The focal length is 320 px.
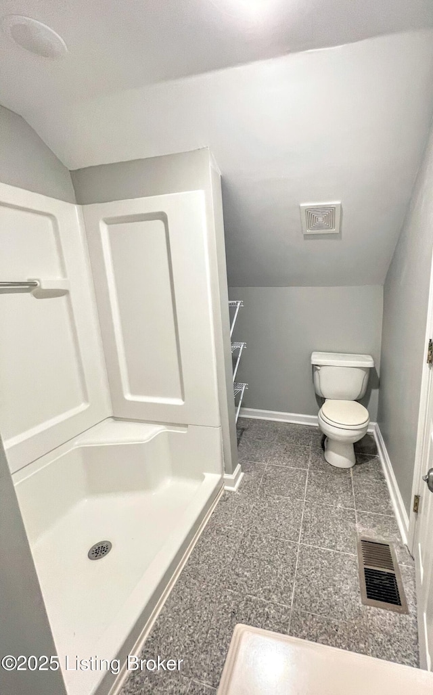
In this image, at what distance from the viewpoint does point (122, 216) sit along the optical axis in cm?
186

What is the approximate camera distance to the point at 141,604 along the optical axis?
124 cm

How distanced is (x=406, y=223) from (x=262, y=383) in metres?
1.70

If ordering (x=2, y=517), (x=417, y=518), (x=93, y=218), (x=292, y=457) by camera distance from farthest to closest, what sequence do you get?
1. (x=292, y=457)
2. (x=93, y=218)
3. (x=417, y=518)
4. (x=2, y=517)

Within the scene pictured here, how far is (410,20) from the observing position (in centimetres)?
104

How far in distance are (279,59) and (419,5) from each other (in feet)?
1.47

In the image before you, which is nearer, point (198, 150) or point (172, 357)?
point (198, 150)

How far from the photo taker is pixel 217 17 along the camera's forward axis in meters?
1.02

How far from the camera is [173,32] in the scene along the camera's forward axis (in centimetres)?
108

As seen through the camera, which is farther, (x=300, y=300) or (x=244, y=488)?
(x=300, y=300)

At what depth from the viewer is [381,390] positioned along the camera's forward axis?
2496 mm

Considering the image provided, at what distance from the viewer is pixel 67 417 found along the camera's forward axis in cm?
192

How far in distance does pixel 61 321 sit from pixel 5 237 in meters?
0.51

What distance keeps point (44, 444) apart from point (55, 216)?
4.19 ft

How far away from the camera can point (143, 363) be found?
208 centimetres

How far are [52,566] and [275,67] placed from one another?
2.44m

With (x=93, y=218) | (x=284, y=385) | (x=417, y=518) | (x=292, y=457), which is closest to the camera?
(x=417, y=518)

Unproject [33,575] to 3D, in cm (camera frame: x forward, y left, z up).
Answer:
(66, 38, -48)

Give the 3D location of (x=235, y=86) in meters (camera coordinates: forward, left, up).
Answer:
(1.31, -0.08, 1.08)

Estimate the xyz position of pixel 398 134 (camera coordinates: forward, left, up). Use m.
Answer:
(1.43, -0.82, 0.96)

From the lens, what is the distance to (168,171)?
171 cm

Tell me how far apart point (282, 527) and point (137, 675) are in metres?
0.92

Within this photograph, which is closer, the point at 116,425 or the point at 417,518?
the point at 417,518
